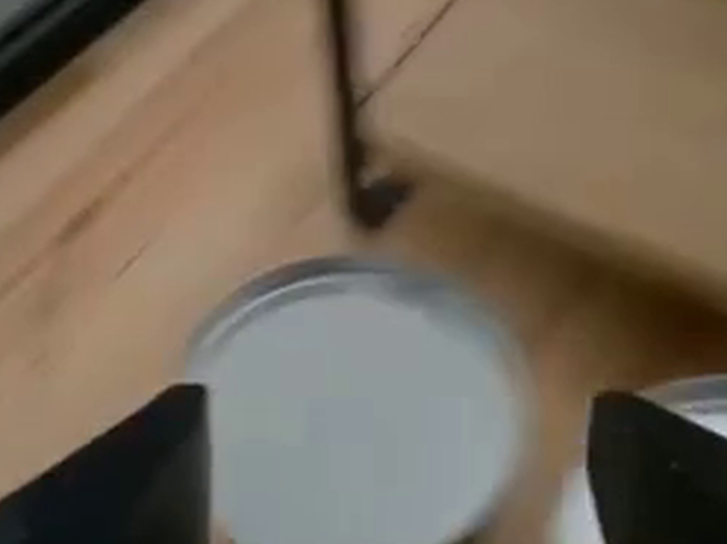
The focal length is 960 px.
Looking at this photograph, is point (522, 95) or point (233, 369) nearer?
point (233, 369)

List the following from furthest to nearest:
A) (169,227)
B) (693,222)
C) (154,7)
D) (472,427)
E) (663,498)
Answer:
(154,7), (169,227), (693,222), (472,427), (663,498)

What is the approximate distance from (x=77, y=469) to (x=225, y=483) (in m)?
0.09

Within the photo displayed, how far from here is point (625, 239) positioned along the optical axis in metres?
0.27

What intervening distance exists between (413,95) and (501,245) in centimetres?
5.8

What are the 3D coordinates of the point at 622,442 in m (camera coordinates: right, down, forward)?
(0.026, 0.018, 0.098)

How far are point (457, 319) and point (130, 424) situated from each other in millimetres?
106

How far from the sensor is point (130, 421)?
94 mm

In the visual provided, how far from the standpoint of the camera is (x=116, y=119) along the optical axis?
14.50 inches

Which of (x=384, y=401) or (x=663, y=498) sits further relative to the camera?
(x=384, y=401)

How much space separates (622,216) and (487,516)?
12.9 centimetres

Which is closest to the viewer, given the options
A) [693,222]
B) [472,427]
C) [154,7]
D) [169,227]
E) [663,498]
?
[663,498]

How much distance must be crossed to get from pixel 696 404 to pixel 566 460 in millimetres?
100

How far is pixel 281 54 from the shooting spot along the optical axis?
387 millimetres

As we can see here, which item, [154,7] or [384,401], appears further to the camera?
[154,7]

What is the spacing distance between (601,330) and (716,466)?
0.711 ft

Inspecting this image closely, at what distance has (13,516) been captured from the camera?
71 mm

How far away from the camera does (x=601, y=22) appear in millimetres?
324

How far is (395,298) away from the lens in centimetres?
19.3

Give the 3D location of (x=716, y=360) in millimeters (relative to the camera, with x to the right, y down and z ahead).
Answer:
(106, 27, 290)

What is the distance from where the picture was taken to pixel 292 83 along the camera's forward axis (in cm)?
37.5

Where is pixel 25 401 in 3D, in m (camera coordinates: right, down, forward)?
(-0.105, 0.040, 0.291)

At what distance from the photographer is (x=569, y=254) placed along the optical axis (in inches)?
12.45
